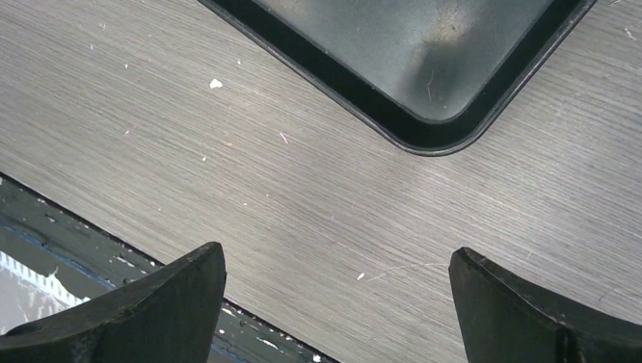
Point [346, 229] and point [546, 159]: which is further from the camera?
point [346, 229]
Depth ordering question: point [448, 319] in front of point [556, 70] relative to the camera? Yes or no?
No.
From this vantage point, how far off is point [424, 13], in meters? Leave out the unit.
0.250
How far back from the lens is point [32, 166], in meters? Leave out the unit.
0.433
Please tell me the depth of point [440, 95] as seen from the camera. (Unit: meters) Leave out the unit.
0.262
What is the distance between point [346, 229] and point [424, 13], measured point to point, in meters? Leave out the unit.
0.160
